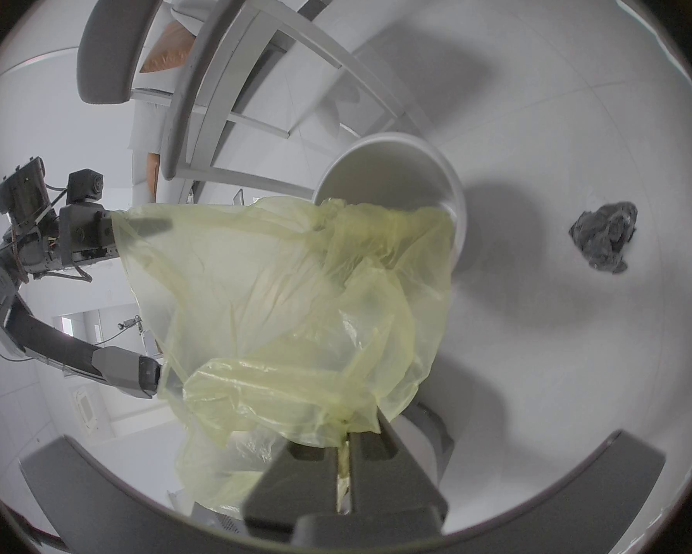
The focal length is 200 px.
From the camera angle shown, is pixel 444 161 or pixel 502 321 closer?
pixel 444 161

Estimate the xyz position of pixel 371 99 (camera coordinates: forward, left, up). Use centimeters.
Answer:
(45.8, -7.7, 50.7)

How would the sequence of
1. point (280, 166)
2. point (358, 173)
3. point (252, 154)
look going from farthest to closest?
1. point (252, 154)
2. point (280, 166)
3. point (358, 173)

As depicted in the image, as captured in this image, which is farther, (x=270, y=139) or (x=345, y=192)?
(x=270, y=139)

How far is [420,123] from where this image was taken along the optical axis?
1.294ft

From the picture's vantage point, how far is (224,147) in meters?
1.151

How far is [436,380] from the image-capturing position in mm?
436

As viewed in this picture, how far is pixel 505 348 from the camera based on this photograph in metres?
0.337

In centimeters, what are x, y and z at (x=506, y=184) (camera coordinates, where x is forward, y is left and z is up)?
(30.9, -31.3, 18.0)

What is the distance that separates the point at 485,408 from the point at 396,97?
0.798 meters

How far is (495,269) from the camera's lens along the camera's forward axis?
34.4 cm

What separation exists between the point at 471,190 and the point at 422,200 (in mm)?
107

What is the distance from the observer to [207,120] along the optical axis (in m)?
0.245

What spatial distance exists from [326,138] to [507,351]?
2.502 feet

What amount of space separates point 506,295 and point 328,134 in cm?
66.5

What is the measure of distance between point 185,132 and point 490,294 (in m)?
0.631

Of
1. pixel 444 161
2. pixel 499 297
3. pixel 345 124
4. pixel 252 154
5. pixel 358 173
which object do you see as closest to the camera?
pixel 444 161

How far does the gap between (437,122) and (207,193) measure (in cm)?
179.0

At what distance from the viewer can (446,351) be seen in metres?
0.420

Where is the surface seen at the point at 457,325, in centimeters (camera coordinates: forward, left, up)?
(40.0, -24.4, -10.4)

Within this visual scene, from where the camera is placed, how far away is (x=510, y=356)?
33.0 centimetres

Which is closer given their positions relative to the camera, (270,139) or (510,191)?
(510,191)

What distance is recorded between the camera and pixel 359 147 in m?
0.240
